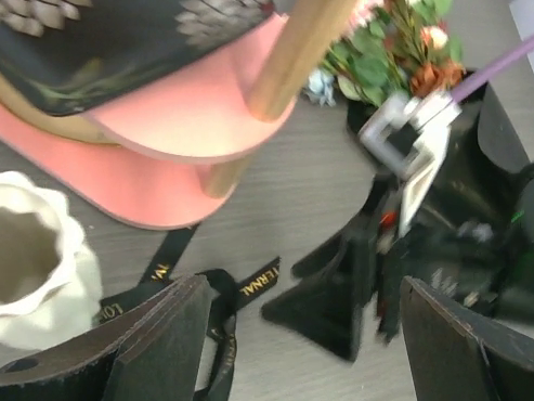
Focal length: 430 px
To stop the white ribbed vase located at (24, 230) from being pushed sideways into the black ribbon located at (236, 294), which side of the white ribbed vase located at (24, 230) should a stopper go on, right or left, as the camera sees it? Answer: Right.
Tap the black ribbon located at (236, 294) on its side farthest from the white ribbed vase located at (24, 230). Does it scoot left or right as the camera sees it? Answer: Left.
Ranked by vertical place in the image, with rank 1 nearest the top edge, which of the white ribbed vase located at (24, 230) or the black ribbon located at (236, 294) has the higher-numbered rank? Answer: The black ribbon.
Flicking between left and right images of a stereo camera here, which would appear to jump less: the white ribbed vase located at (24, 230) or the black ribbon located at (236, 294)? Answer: The black ribbon.
